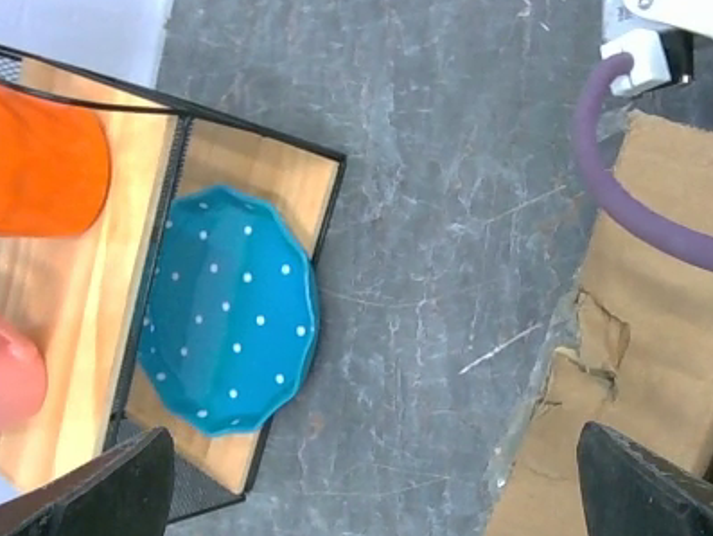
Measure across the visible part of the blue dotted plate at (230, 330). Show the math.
True span ≈ 19.2 cm
Edge pixels: (209, 434), (256, 200)
Span in the image = √((256 − 209)² + (434 − 200)²) = 239 px
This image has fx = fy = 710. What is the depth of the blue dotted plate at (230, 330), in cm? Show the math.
Distance from the camera = focal length × true span ÷ span in the image = 710 × 19.2 ÷ 239 = 57.0 cm
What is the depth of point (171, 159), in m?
0.403
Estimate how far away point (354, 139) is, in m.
0.527
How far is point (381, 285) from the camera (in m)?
0.523
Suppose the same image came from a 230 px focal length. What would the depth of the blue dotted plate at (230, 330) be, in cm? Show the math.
Distance from the camera = focal length × true span ÷ span in the image = 230 × 19.2 ÷ 239 = 18.5 cm
